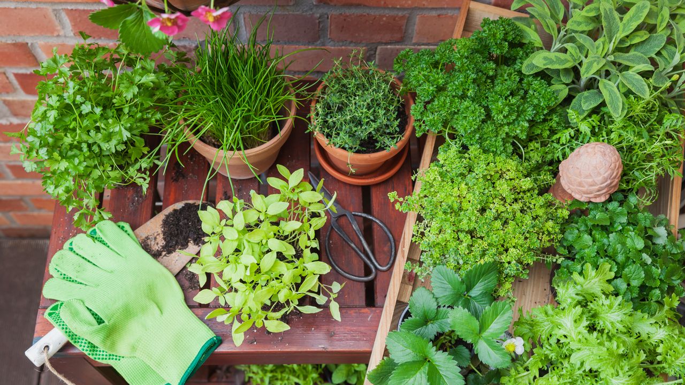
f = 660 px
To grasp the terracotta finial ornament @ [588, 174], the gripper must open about 0.068 metres.
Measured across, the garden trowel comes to 0.079 metres.
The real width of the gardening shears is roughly 0.083 metres.
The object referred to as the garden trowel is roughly 0.304 metres long.
